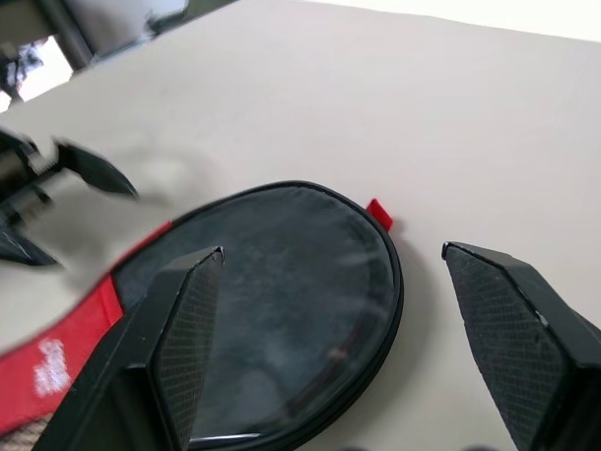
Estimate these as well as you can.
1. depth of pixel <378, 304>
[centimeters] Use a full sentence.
The depth of pixel <378, 304> is 19.3 centimeters.
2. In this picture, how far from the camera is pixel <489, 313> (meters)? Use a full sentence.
In camera coordinates, pixel <489, 313> has a depth of 0.082 meters.
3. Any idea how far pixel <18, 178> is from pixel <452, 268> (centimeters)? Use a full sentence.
The distance of pixel <18, 178> from pixel <452, 268> is about 29.5 centimeters.
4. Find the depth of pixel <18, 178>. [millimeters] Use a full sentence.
Pixel <18, 178> has a depth from the camera of 268 millimeters.
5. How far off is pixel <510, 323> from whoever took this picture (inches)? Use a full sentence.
The range from the camera to pixel <510, 323> is 2.9 inches.
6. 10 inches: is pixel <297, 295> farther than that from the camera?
no
